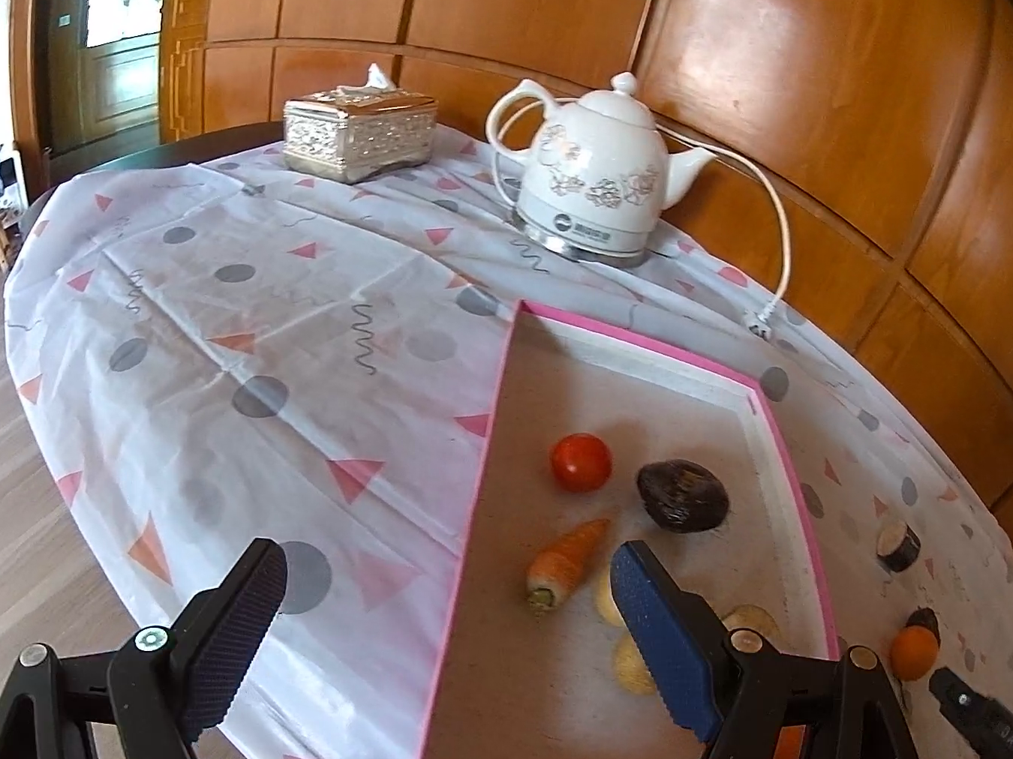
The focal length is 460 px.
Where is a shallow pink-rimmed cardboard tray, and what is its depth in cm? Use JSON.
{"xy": [782, 465], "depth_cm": 22.6}
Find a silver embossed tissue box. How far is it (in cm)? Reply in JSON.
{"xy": [359, 131], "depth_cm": 43.3}
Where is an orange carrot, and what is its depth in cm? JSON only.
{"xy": [568, 559], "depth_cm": 16.8}
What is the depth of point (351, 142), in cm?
43.7
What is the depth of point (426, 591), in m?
0.172
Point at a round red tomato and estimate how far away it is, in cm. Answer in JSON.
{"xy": [581, 461], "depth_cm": 20.4}
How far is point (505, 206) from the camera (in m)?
0.482
